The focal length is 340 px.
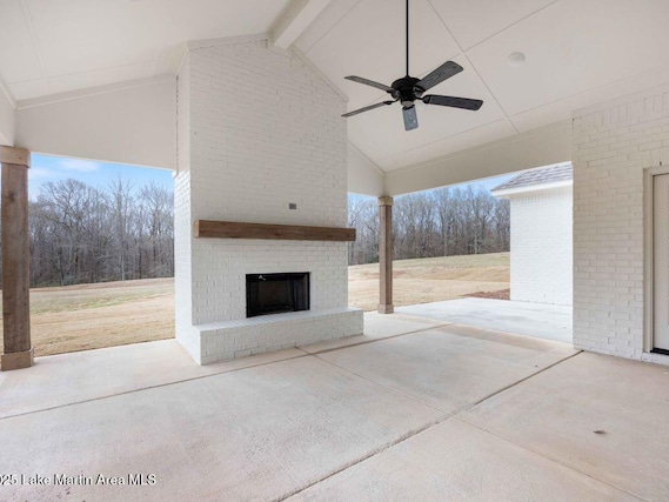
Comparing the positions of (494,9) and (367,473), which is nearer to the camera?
(367,473)

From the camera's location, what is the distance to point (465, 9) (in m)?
3.39

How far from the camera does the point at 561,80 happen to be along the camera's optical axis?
3729 millimetres

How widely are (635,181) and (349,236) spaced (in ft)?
11.2

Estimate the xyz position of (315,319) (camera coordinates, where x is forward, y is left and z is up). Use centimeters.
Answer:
(452, 24, -89)

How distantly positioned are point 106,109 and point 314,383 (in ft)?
13.0

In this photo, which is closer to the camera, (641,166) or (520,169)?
(641,166)

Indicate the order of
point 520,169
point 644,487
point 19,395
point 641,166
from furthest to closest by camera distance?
1. point 520,169
2. point 641,166
3. point 19,395
4. point 644,487

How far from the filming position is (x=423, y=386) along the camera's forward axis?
300 centimetres

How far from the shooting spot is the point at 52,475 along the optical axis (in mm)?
1922

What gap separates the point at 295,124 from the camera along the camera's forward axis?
4.68 metres

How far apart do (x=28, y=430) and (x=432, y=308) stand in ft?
20.7

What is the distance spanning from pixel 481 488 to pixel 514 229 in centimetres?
824

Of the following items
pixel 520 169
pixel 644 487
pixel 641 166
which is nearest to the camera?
pixel 644 487

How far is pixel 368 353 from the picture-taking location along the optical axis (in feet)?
13.2

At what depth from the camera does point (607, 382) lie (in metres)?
3.00

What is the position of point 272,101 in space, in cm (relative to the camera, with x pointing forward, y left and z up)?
(450, 80, 194)

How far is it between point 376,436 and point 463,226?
1155cm

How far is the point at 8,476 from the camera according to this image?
1.92 meters

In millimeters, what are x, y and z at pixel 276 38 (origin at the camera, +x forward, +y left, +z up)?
(4270, 699, 2621)

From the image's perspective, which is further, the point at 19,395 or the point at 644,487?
the point at 19,395

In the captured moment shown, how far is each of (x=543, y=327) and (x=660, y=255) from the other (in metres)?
2.10

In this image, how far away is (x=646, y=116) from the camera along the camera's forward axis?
3.53 m
